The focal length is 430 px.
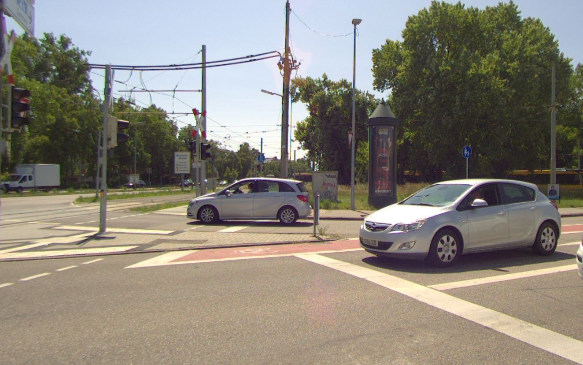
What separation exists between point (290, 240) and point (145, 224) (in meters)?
5.49

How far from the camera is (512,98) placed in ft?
122

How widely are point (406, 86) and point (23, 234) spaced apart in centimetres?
3584

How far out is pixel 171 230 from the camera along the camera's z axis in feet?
39.5

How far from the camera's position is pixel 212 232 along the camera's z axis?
11.6m

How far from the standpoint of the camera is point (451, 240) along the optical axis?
286 inches

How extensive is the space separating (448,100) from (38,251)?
34.5m

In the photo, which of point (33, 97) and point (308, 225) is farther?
point (33, 97)

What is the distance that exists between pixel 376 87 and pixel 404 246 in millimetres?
41316

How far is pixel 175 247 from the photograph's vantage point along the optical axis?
9.48 m

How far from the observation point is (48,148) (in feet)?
223

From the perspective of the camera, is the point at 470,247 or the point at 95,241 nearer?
the point at 470,247

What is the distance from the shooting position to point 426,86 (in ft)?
122

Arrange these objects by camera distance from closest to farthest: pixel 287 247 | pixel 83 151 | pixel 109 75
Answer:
pixel 287 247 < pixel 109 75 < pixel 83 151

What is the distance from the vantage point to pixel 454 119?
39.6 m

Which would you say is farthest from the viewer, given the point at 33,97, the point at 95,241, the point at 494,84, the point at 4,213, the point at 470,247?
the point at 33,97

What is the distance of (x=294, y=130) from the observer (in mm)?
54572

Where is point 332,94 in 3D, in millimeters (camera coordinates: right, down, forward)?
(4655, -9429, 47885)

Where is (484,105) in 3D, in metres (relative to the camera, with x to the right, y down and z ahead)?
(16.57, -6.34, 36.08)

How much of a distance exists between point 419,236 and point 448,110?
33291 millimetres

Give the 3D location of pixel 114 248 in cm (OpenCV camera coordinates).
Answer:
(-362, 131, 921)

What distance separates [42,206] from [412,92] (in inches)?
1236

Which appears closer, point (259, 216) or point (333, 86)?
point (259, 216)
